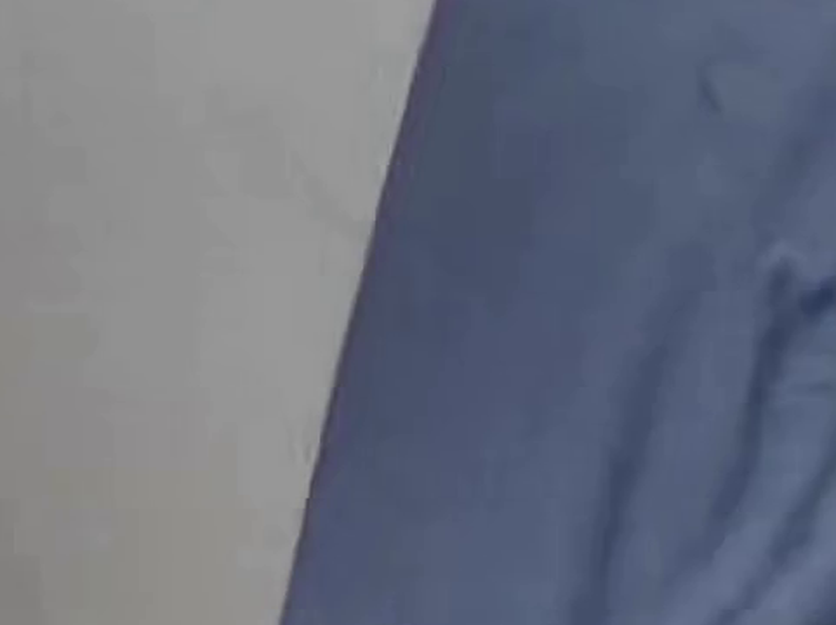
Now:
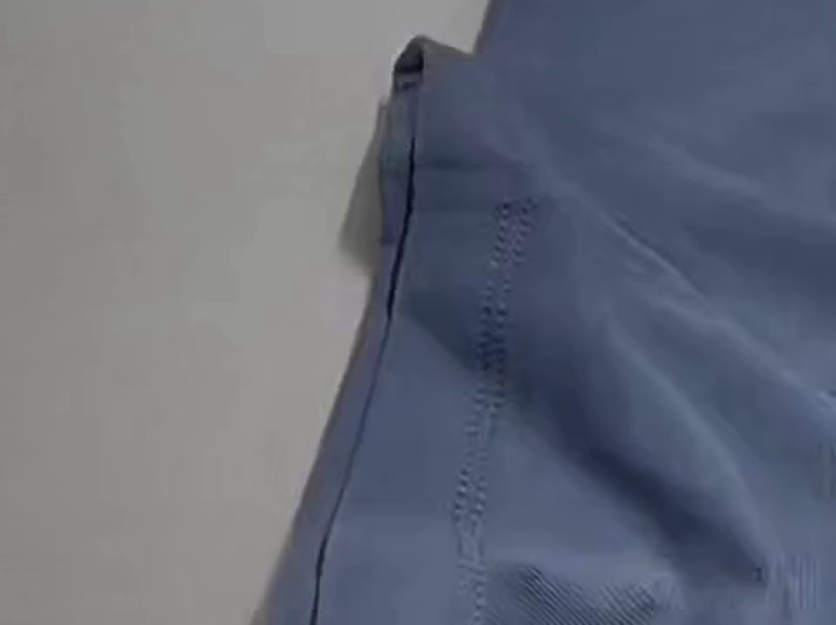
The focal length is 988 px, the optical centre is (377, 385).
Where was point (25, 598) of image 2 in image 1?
[3, 616]
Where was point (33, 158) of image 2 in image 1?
out of view
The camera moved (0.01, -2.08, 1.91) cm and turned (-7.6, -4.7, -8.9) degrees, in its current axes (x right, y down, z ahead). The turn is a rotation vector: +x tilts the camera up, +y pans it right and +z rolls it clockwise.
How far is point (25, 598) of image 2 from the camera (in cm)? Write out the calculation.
In image 1: (3, 616)
Lens distortion: too large to triangulate
Depth by eye ≈ 12.4 cm
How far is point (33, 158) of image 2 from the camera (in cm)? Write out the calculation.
In image 1: out of view, so can't triangulate
Depth by eye ≈ 16.6 cm
